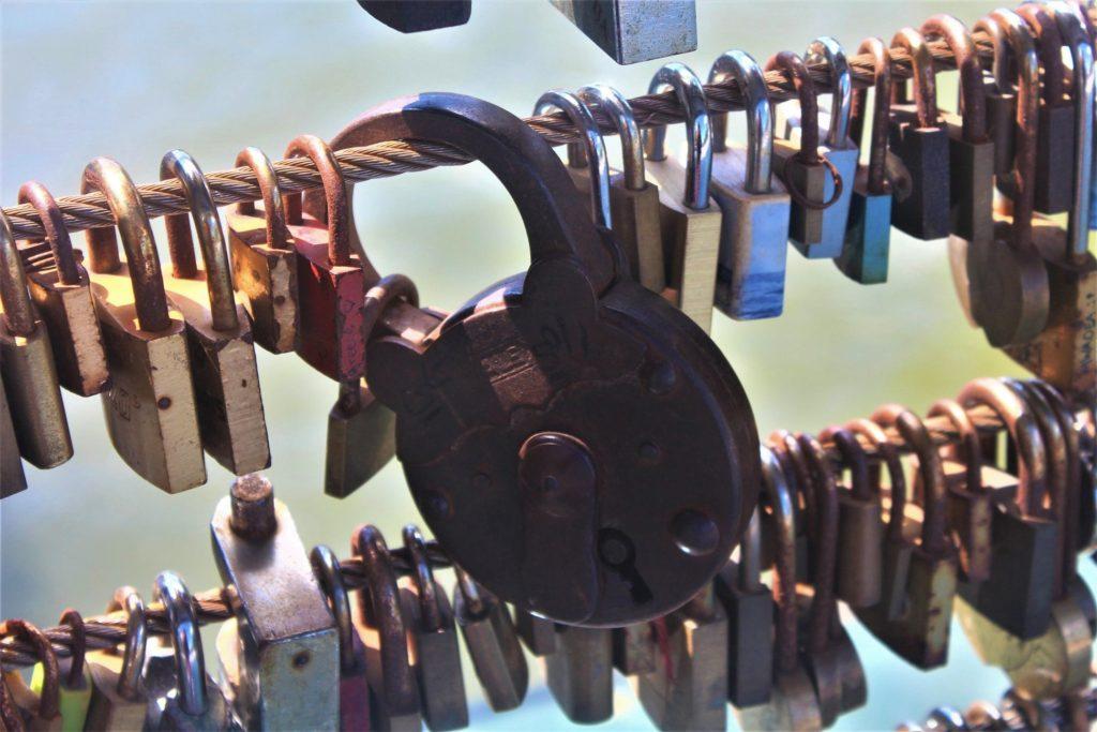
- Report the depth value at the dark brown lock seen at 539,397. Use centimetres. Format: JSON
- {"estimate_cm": 46.3}
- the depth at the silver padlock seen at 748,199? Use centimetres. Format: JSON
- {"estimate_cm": 49.9}
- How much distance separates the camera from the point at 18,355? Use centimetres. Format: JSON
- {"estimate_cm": 43.1}
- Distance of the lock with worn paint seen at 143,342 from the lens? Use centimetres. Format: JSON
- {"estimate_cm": 43.8}
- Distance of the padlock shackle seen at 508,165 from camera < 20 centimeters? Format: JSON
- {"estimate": false}
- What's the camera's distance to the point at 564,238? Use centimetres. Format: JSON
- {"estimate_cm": 44.1}
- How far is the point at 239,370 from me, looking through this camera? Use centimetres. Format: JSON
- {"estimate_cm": 44.7}
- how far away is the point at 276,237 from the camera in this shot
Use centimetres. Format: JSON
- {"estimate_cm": 45.4}
